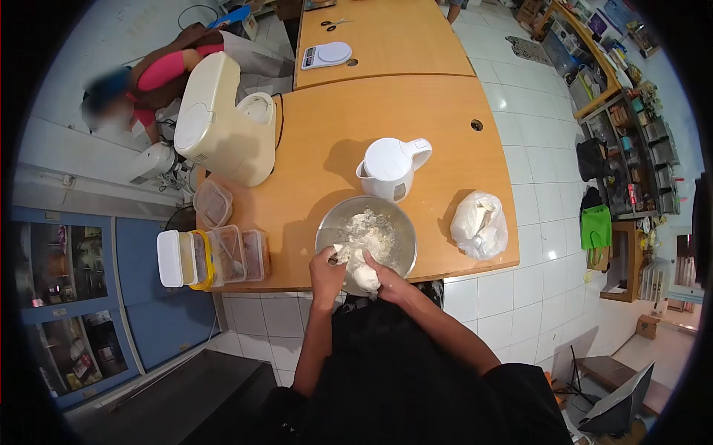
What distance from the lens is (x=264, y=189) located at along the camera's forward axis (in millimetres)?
726

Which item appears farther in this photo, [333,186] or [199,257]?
[333,186]

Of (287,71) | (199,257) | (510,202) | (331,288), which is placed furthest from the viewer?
(287,71)

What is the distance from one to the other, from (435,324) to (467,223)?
314 mm

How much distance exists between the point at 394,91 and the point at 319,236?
1.902ft

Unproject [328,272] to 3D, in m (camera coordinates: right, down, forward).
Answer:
(-0.064, 0.081, 0.442)

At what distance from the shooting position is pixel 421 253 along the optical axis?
693mm

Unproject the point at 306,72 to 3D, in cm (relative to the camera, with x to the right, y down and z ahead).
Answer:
(-21.4, -62.6, 72.4)

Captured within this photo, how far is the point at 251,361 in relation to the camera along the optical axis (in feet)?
4.712

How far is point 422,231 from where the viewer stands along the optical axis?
0.688m

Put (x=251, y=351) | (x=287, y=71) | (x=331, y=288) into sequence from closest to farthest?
(x=331, y=288), (x=287, y=71), (x=251, y=351)

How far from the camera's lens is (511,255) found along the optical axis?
0.647m

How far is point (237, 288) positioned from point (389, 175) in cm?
62.5

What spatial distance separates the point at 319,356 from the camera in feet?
1.260

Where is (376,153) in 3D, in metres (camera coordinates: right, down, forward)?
(0.034, -0.174, 0.491)

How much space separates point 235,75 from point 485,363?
2.943ft

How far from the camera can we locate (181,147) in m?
0.390

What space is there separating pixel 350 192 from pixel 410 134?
28.1cm

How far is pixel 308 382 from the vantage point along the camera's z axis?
357 millimetres

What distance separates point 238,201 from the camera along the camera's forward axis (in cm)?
73.6

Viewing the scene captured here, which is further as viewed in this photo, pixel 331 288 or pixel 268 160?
pixel 268 160

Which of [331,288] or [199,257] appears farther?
[199,257]

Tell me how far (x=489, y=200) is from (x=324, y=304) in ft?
1.747
